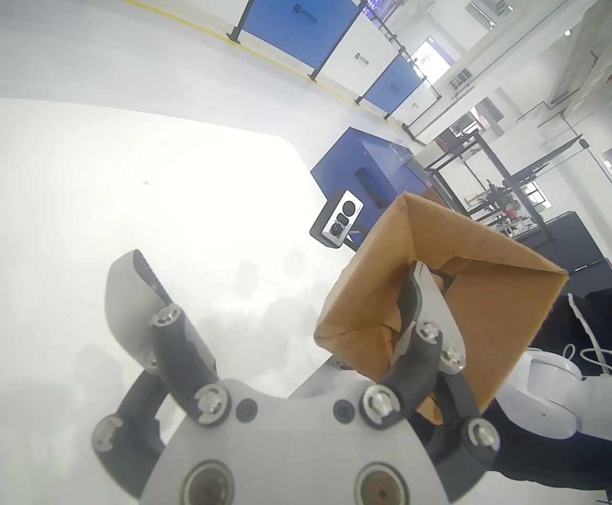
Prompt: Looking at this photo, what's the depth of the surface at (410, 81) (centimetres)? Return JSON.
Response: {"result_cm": 423.8}

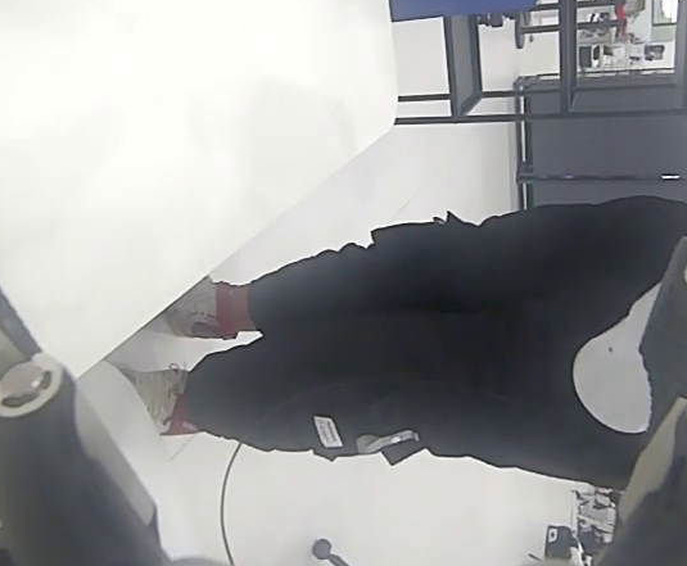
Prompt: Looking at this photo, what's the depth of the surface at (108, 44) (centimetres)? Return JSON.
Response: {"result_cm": 30.8}

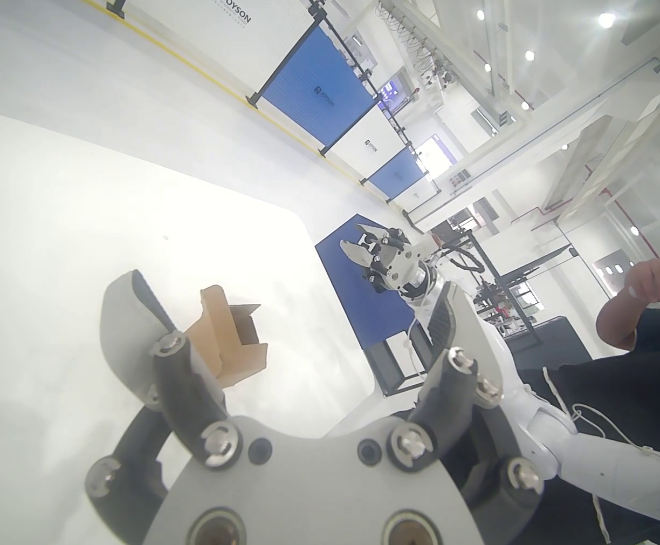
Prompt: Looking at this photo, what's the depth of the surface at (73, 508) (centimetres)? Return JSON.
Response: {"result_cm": 19.6}

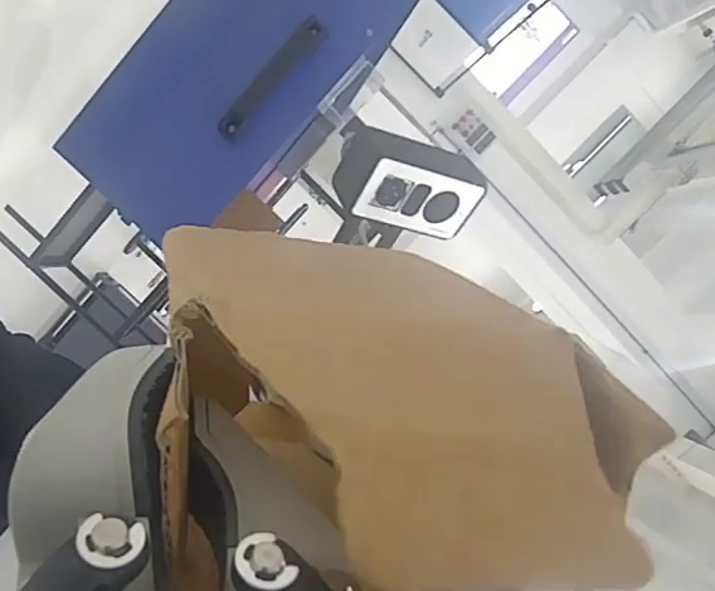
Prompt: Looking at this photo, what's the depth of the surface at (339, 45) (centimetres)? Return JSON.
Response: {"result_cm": 67.1}

